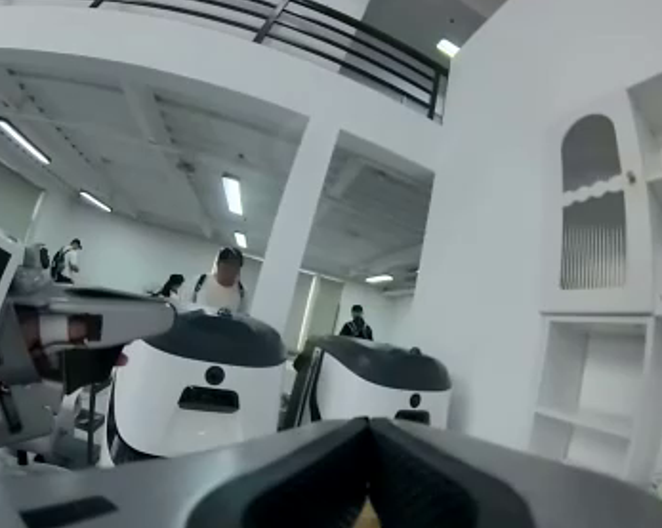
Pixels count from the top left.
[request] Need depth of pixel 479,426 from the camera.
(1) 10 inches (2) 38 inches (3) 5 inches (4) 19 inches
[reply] 2
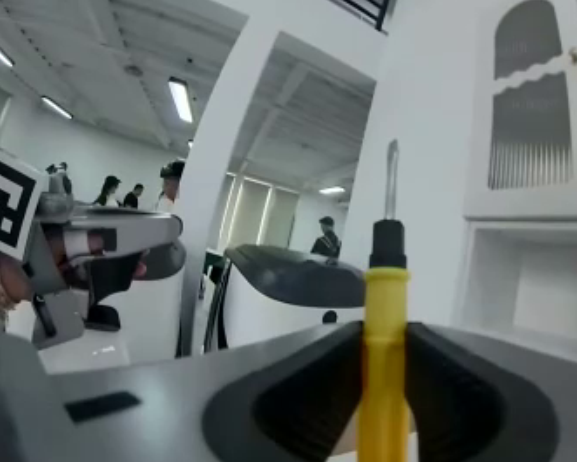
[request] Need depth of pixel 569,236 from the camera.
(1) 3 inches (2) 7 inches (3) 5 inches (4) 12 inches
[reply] 4
